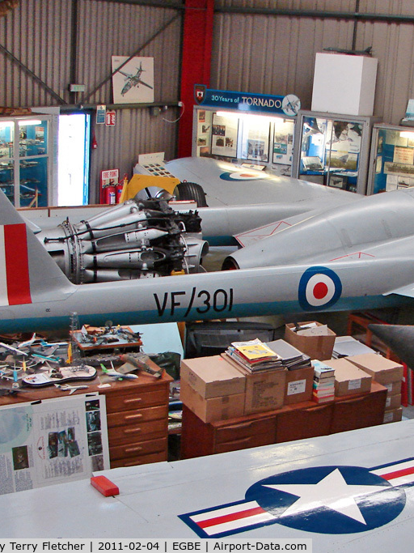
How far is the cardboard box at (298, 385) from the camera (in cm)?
527.3
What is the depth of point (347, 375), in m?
5.55
